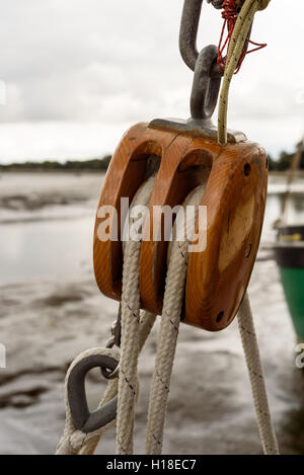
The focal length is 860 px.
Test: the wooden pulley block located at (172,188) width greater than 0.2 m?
No
